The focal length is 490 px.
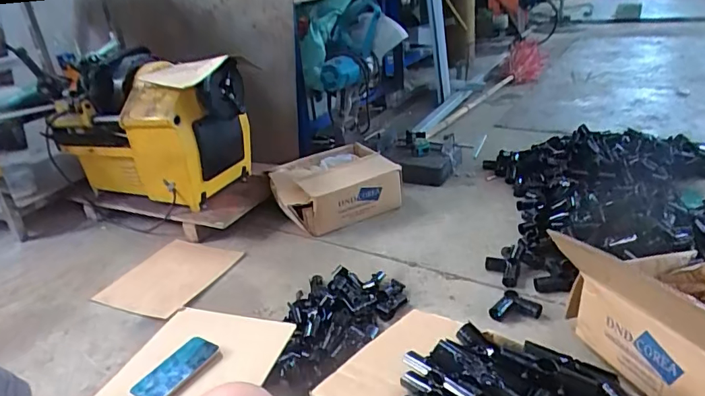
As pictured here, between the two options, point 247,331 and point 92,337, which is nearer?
point 247,331

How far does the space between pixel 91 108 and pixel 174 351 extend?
987 millimetres

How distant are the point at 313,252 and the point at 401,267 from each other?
25.1 centimetres

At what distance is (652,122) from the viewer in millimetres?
2093

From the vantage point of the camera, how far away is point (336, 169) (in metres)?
1.488

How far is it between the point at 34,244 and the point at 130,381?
3.421 ft

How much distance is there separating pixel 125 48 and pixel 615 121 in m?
2.049

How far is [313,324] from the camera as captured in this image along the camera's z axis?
101.8 cm

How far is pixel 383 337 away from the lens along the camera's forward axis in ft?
2.741

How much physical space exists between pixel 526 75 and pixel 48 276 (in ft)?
7.922

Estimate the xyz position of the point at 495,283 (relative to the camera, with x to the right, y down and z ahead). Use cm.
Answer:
(33.4, 19.9, 113.8)

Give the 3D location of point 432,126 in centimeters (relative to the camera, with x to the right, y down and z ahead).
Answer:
(36.9, -32.8, 225.0)

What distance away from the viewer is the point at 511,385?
2.204 feet

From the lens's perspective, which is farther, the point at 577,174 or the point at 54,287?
the point at 577,174

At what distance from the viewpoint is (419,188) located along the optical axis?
5.525ft

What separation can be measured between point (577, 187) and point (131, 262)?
1.323 meters

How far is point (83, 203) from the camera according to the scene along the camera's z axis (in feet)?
5.552

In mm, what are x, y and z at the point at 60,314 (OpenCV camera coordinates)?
(-742, 296, 1242)

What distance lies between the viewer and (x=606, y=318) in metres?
0.862

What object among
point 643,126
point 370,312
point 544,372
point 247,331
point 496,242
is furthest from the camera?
point 643,126

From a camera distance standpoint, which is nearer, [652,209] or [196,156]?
[652,209]

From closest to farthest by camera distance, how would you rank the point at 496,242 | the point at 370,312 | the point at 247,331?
1. the point at 247,331
2. the point at 370,312
3. the point at 496,242

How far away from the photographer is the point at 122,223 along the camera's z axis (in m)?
1.653
